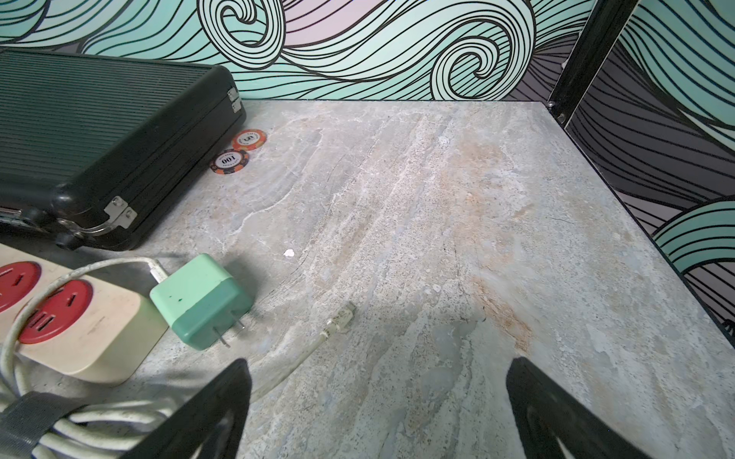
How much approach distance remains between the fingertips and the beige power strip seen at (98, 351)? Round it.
Around 4 cm forward.
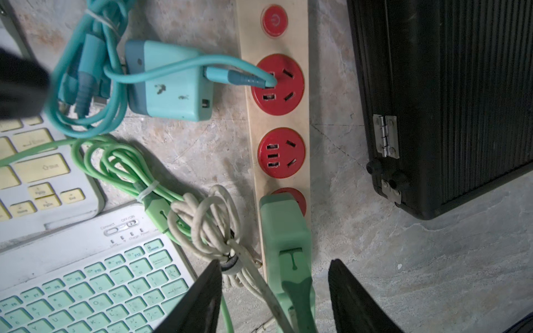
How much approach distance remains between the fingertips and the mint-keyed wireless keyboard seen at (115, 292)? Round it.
Around 4 cm forward.
